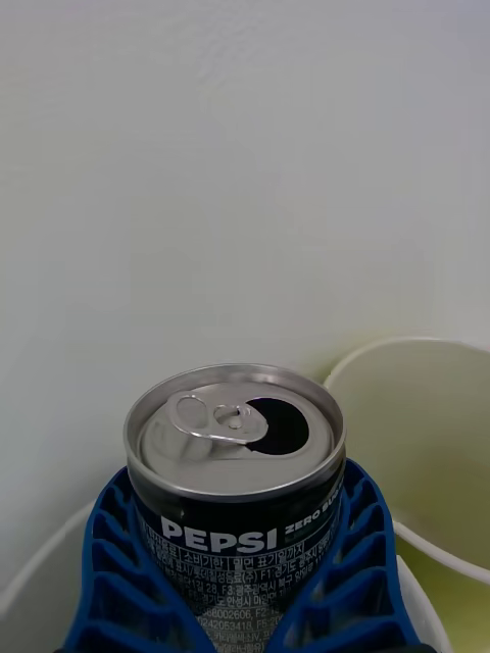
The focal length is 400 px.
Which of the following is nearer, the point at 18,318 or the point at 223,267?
the point at 18,318

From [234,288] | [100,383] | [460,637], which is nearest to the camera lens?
[100,383]

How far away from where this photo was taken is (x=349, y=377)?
320 millimetres

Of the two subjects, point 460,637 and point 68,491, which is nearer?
point 68,491

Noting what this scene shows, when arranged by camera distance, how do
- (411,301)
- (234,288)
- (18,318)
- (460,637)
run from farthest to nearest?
(411,301) > (460,637) > (234,288) > (18,318)

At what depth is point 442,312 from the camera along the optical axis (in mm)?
395

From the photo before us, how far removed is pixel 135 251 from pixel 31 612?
18.2 cm

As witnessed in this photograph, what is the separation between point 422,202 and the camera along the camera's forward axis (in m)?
0.317

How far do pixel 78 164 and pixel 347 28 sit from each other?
0.570 feet

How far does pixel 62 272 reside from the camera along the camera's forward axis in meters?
0.183

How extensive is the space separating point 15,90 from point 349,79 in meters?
0.184

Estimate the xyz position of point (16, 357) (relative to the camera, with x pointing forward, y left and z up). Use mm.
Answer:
(183, 104, -13)

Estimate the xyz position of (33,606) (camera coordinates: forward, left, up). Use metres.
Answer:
(0.193, 0.102, -0.135)

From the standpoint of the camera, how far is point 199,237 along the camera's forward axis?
21.8cm

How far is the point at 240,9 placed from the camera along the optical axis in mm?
191

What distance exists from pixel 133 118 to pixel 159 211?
42mm

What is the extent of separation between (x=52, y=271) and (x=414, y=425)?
0.328 metres

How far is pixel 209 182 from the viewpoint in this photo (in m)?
0.211

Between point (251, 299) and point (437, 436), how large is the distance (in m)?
0.238

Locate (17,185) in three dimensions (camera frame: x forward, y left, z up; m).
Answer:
(0.163, 0.092, 0.059)

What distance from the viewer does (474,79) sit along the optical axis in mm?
296

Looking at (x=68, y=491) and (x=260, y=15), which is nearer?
(x=260, y=15)

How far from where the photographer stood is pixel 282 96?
21.9 centimetres
